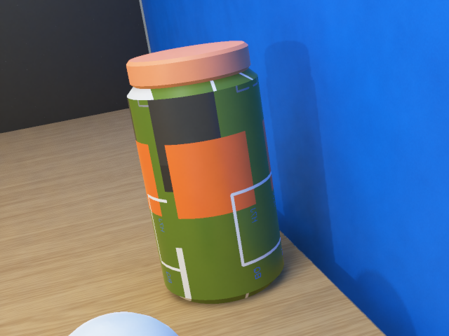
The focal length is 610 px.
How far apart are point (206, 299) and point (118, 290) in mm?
74

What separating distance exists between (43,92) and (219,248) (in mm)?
800

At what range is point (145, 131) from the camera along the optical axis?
340mm

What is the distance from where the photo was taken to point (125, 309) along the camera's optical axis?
0.375 m

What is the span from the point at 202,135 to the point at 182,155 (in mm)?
16

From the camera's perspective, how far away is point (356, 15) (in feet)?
0.989

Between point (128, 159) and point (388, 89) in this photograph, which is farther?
point (128, 159)

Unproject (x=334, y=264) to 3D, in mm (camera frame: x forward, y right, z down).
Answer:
(410, 74, 65)

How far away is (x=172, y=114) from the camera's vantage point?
1.070 feet

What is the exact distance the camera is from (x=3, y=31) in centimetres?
102.2

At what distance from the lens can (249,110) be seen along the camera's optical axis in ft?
1.114

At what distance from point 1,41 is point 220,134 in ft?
2.664

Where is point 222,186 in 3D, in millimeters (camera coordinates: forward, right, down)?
(337, -1, 10)

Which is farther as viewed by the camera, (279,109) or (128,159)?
(128,159)

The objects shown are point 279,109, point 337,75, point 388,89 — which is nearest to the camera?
point 388,89

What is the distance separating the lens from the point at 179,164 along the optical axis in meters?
0.334

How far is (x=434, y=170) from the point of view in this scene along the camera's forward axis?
0.262 m
